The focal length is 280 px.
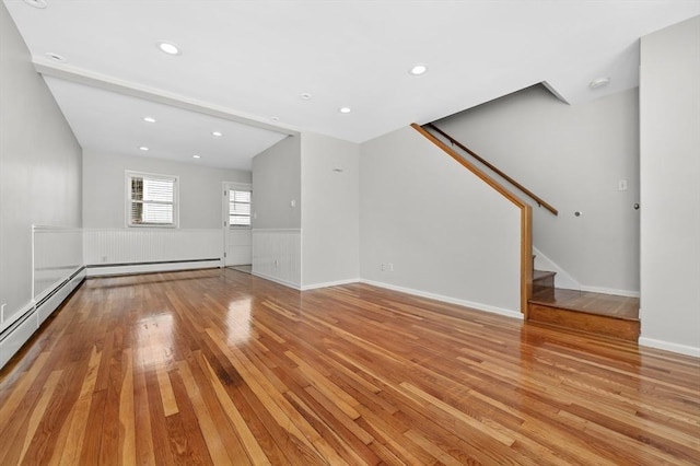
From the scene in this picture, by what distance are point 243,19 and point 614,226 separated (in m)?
4.38

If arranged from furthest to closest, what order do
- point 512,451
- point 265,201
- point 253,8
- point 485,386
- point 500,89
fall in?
point 265,201 > point 500,89 > point 253,8 > point 485,386 > point 512,451

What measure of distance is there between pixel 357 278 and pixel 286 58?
3596 mm

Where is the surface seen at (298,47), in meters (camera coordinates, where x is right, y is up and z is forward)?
(-0.45, 1.61, 2.45)

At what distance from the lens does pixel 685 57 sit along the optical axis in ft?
7.22

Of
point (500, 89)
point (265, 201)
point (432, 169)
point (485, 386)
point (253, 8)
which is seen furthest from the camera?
point (265, 201)

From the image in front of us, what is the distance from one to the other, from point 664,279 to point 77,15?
195 inches

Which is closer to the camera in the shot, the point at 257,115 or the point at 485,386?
the point at 485,386

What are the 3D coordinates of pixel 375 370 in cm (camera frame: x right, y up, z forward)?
(17, -93, 191)

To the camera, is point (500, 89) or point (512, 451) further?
point (500, 89)

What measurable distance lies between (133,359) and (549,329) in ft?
11.7

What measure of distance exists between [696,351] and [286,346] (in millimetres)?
3130

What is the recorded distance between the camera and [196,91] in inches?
127

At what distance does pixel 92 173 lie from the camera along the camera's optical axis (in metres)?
5.87

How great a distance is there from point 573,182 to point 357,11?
132 inches

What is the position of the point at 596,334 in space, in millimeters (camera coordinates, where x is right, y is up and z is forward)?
(2248, -922, 2568)

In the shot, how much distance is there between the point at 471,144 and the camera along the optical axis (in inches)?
180

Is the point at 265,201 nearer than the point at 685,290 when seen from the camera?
No

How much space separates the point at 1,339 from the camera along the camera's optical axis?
193 cm

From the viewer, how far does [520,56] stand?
259 cm

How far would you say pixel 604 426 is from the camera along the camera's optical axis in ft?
4.47

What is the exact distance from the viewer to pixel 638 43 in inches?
95.0

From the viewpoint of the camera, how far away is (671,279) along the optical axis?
2227 millimetres
